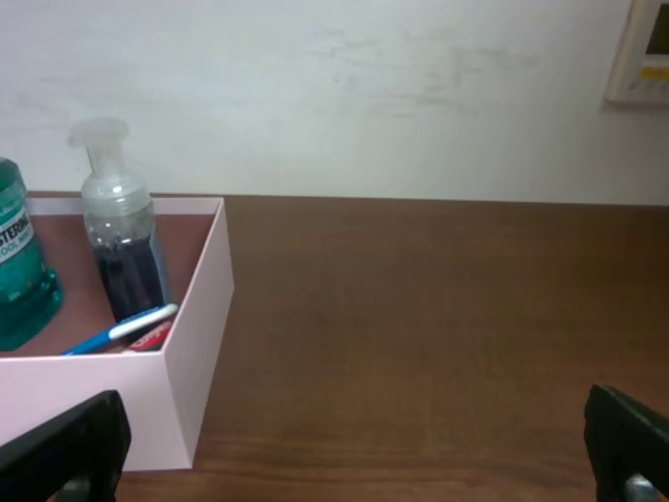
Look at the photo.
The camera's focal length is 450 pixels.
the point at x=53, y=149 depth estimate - 0.609 metres
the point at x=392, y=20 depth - 0.526 metres
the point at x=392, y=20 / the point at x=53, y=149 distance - 0.472 metres
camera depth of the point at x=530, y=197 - 0.631 metres
